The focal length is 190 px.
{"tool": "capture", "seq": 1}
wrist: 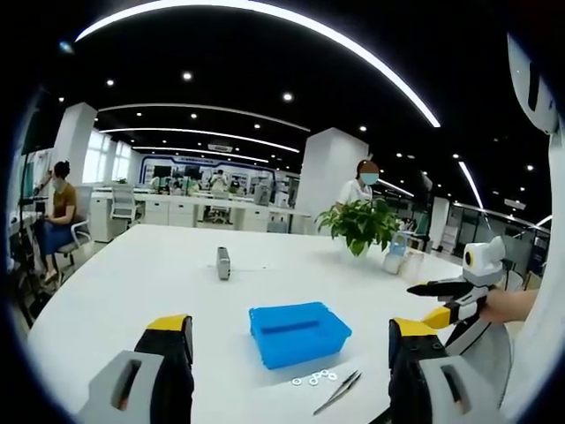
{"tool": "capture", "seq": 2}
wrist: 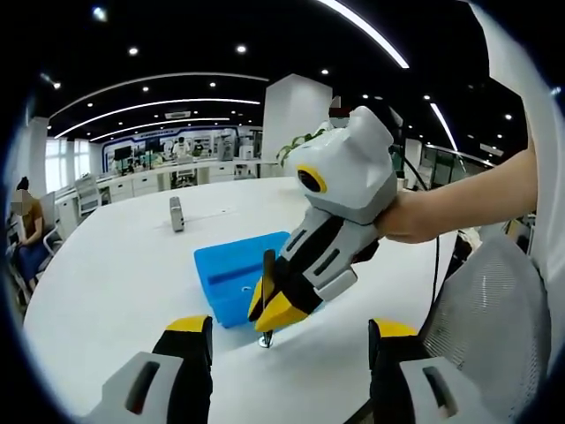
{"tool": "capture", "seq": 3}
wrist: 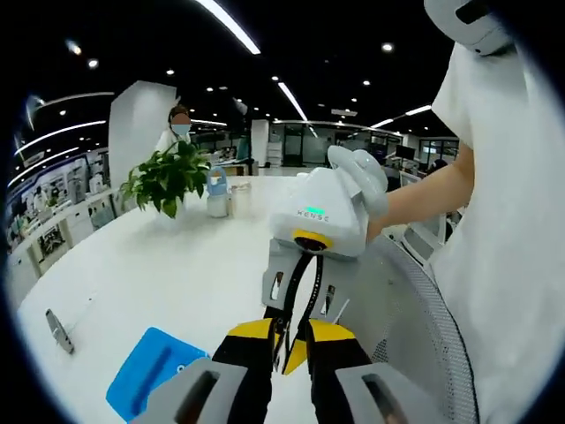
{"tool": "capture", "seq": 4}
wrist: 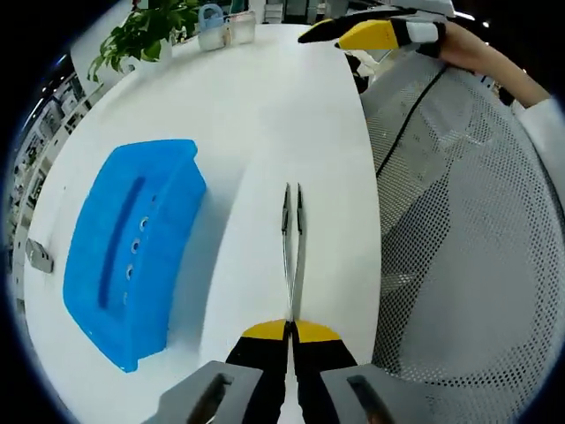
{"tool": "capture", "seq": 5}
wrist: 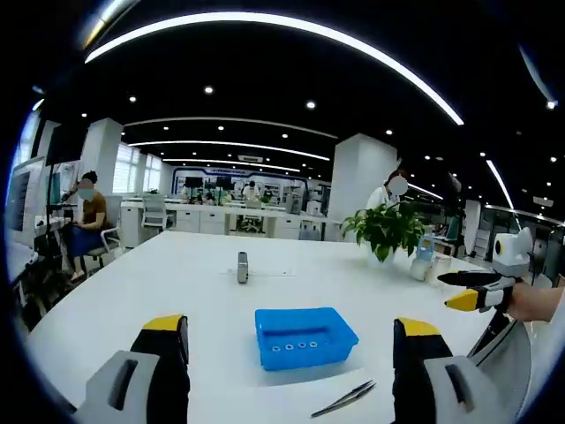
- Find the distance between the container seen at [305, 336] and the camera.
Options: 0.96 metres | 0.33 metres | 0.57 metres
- 0.33 metres
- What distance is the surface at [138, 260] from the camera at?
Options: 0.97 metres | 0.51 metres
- 0.51 metres
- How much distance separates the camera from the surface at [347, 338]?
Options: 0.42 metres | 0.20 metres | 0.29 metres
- 0.29 metres
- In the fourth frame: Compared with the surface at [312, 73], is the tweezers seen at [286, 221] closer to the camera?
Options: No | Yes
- Yes
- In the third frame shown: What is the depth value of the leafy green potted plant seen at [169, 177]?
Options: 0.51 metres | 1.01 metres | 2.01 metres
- 0.51 metres
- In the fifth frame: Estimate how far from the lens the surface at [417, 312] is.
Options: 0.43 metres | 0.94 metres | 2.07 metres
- 0.43 metres
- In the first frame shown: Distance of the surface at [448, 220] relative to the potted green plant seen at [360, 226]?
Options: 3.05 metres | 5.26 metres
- 5.26 metres
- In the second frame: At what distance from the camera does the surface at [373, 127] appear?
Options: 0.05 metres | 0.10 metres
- 0.10 metres
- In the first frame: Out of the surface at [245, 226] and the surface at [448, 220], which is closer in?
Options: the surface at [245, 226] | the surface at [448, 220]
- the surface at [245, 226]
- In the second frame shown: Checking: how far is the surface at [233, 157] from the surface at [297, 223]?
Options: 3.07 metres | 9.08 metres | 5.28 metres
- 3.07 metres
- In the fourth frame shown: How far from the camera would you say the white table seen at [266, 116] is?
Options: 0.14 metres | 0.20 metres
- 0.20 metres
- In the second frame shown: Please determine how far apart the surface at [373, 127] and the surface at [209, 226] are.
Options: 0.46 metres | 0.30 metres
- 0.46 metres
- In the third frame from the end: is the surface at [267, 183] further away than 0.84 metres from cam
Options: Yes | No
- Yes
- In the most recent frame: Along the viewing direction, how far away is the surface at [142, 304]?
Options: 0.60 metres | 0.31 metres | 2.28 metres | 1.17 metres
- 0.31 metres
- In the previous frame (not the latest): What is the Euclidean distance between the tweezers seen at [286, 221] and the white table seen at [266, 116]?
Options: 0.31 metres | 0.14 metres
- 0.14 metres
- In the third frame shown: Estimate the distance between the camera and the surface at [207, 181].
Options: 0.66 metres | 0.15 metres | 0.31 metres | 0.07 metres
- 0.66 metres
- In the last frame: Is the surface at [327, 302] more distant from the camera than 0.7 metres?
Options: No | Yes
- No
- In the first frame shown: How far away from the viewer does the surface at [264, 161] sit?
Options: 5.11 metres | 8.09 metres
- 5.11 metres
